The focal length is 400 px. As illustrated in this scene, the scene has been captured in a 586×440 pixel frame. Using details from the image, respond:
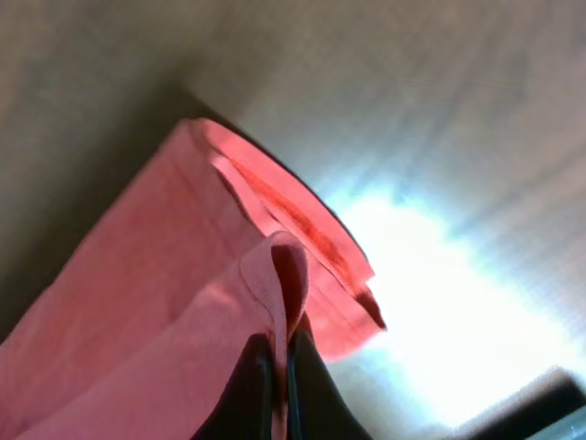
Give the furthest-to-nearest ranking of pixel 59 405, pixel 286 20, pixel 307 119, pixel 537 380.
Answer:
pixel 537 380 → pixel 59 405 → pixel 307 119 → pixel 286 20

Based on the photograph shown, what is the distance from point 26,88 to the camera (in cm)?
17.7

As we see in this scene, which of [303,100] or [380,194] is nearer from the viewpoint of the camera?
[303,100]

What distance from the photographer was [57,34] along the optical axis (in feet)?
0.555

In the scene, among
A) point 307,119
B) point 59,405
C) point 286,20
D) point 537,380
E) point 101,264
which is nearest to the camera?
point 286,20

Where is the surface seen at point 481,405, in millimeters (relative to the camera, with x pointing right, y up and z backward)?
(142, -139, -303)

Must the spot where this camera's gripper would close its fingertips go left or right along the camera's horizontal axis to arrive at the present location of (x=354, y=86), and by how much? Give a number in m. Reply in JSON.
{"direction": "right", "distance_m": 0.034}

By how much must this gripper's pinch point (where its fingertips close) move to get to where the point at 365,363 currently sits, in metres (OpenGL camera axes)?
(0.053, -0.064, -0.178)

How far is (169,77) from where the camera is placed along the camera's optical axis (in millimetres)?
182

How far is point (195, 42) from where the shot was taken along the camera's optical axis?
0.176 meters

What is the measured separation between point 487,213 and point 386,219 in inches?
2.31

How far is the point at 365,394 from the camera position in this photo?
287 mm

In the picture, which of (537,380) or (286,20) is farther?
(537,380)

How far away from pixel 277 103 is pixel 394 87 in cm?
5.7

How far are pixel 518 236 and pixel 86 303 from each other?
0.839 ft

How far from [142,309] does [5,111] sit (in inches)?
4.77

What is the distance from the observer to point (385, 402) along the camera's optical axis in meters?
0.292

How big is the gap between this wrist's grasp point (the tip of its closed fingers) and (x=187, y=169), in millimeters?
128

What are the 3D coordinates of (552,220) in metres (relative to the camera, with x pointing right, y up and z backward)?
(0.151, 0.000, -0.235)

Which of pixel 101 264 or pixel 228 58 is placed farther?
pixel 101 264

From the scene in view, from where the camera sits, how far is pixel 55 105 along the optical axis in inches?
7.17

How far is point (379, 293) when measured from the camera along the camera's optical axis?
0.812 feet

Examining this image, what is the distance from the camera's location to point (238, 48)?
0.179 metres

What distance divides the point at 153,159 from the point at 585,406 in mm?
341

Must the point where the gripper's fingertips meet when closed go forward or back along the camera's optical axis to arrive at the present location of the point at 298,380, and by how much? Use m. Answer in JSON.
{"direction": "back", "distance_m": 0.024}

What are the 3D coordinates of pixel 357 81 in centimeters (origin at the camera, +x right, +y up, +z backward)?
(3.1, 6.6, -19.0)

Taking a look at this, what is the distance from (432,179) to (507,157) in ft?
0.133
